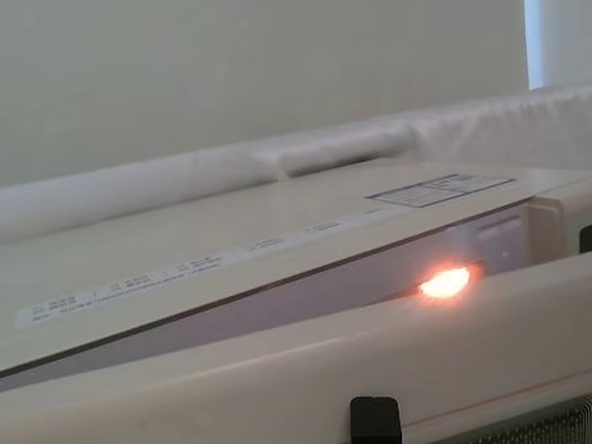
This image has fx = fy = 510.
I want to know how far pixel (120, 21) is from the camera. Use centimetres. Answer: Close to 54.3 cm.
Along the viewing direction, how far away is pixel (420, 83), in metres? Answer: Roughly 0.760 m from the viewpoint.
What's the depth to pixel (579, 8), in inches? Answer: 33.4 in from the camera.
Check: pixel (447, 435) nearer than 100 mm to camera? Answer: Nope.
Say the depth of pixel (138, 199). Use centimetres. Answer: That's 47.1 cm.
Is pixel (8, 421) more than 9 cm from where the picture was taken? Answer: Yep.
